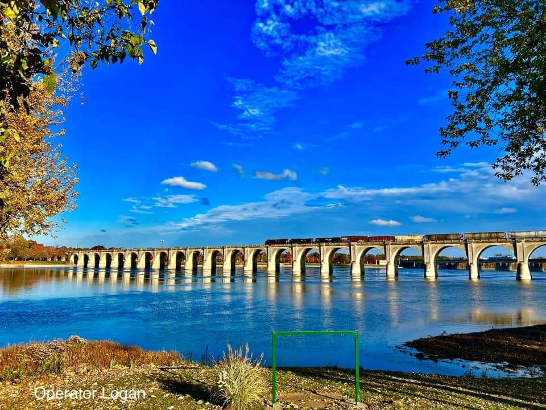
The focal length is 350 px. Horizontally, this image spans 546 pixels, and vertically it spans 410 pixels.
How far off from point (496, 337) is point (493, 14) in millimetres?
17203

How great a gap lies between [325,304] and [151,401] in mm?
31293

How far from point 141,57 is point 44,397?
317 inches

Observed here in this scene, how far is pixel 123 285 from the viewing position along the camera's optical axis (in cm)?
6481

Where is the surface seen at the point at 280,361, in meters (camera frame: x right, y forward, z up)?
(0.35, 16.00, -7.23)

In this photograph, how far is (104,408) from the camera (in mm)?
7238

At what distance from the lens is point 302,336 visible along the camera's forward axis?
22031 mm

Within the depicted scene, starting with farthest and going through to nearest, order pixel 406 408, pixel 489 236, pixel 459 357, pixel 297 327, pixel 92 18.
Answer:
pixel 489 236, pixel 297 327, pixel 459 357, pixel 406 408, pixel 92 18

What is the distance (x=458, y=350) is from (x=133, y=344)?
56.5 feet

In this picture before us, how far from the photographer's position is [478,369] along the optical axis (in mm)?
14273

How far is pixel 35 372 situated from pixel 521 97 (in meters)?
17.8

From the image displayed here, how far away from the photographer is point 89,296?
1818 inches

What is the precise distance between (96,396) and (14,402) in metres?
1.65

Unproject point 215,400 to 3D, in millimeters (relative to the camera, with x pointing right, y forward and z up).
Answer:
(-1243, 7539, -4237)

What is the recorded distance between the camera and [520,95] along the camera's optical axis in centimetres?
1140

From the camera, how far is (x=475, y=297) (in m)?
45.3

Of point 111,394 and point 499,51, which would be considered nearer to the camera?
point 111,394

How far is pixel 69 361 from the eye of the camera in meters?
12.0

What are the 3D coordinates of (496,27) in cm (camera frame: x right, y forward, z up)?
(723, 1120, 572)

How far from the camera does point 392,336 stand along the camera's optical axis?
21.3 m

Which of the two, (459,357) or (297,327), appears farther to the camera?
(297,327)

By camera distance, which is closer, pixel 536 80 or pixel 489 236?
pixel 536 80

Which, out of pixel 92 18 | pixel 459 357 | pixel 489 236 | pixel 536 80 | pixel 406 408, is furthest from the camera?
pixel 489 236
